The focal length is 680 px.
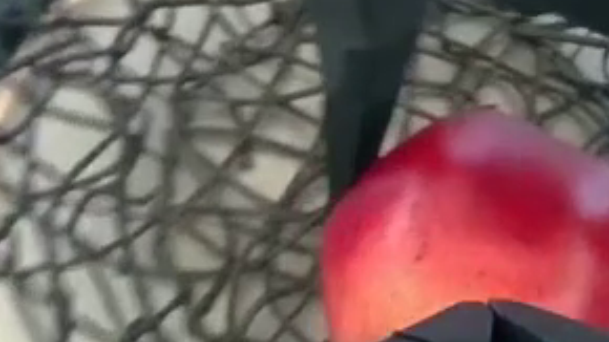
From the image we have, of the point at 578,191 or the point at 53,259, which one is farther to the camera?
the point at 53,259

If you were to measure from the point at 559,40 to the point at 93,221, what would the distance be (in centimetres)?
22.3

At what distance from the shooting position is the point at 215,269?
0.280m

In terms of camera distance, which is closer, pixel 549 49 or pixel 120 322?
pixel 120 322

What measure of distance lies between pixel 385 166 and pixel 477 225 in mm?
30

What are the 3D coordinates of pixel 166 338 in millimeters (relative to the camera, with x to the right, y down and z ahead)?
(-50, 63, 264)

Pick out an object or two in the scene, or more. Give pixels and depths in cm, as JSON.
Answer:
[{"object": "pomegranate", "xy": [471, 231], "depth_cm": 14.8}]

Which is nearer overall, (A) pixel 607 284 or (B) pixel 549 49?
(A) pixel 607 284

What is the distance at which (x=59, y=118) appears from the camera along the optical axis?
12.09 inches

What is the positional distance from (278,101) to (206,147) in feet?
0.120

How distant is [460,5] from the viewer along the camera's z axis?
33.0cm

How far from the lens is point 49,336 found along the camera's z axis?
0.897ft

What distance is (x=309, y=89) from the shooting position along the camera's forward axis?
1.015 ft

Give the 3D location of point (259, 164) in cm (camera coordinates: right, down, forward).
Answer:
(-1.8, -0.2, 30.0)

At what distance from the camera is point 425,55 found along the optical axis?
1.051 feet

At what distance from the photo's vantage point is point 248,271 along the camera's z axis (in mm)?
278

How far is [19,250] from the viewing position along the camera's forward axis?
288mm
